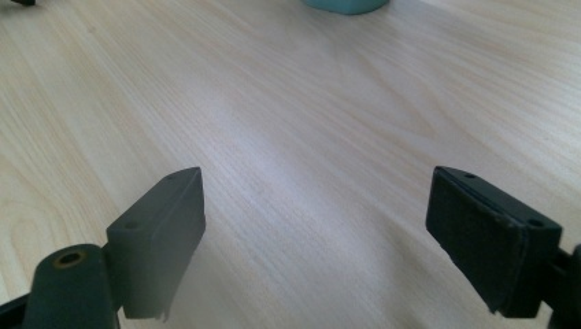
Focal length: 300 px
Please report the distance between the lens and the spot at pixel (224, 147). Answer: 14.6cm
please estimate depth for the spot at pixel (348, 58) Answer: 17.7cm
depth check: the spot at pixel (87, 80) beyond the spot at pixel (514, 145)? Answer yes or no. Answer: Yes
Say how far the spot at pixel (69, 315) is from the spot at pixel (87, 80). Answer: 17.0cm
What's the depth to the spot at pixel (69, 315)? Answer: 4.7cm
What distance separates the spot at pixel (132, 237) from the camera? Answer: 6.2cm
Let me know the depth of the spot at pixel (509, 141). Answer: 14.3cm
